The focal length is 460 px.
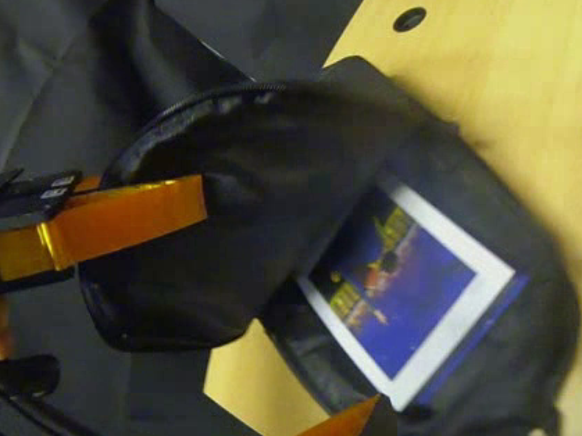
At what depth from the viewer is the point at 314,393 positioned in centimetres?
38.1

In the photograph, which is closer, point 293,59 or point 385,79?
point 385,79

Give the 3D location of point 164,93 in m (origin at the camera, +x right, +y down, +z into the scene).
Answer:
(-0.312, -0.303, 0.973)

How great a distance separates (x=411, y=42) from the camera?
0.56 m

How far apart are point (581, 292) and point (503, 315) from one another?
6.9 centimetres

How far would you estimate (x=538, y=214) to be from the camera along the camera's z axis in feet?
1.10

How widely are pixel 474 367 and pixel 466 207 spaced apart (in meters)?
0.14

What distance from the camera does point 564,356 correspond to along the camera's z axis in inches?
10.76

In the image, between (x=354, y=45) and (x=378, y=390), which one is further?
(x=354, y=45)

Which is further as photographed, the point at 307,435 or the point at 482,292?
the point at 482,292

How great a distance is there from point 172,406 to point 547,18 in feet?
4.35

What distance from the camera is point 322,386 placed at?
0.38 metres

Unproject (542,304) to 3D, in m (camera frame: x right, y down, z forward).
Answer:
(0.176, 0.074, 0.279)

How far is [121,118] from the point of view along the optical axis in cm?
92.1

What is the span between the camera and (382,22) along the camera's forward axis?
24.61 inches

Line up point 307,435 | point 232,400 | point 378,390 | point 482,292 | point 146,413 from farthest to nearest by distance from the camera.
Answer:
1. point 146,413
2. point 232,400
3. point 378,390
4. point 482,292
5. point 307,435

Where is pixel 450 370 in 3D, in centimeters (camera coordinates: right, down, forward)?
(11.5, 13.5, 31.4)

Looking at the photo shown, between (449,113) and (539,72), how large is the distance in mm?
111

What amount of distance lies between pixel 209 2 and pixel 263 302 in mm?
781

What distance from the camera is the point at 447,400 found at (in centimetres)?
31.4

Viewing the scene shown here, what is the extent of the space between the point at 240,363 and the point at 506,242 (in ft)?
1.51

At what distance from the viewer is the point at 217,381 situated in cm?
66.6

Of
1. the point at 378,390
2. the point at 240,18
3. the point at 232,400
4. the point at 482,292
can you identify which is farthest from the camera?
the point at 240,18
